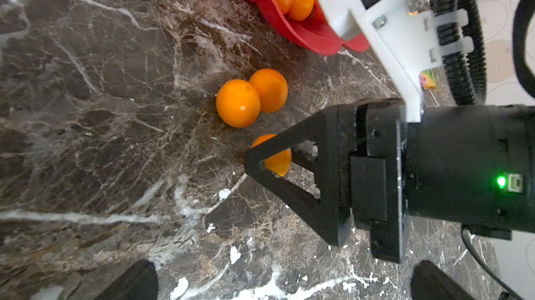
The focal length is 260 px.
Q: In the gripper's own frame, what is the left/right and up/down move toward the orange fruit at <269, 82>?
A: left 10 millimetres, then up 24 millimetres
Q: Teleop check — nudging the hand 55 millimetres forward, would it still be short of the orange fruit at <269, 82>? Yes or no?
A: yes
